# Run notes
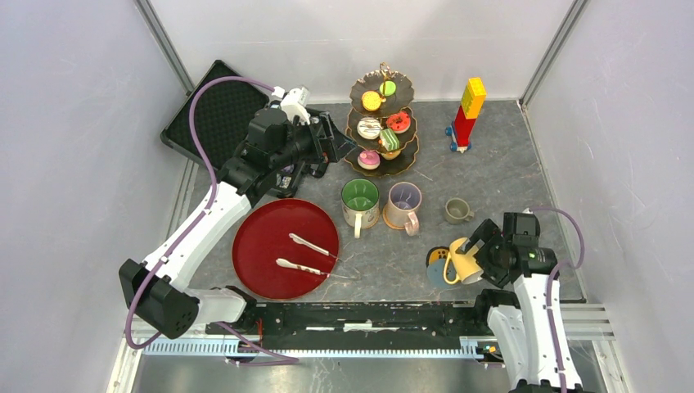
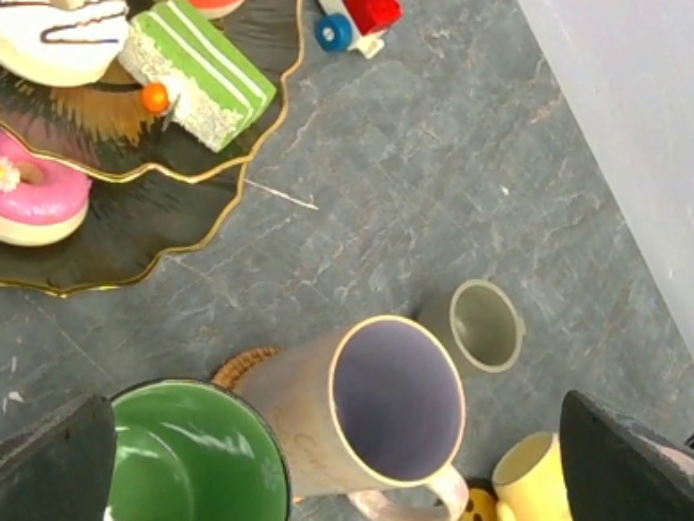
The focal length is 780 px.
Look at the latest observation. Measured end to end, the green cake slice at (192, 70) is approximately 2.7 inches.
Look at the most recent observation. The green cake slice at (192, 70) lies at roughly 13.4 inches from the camera.
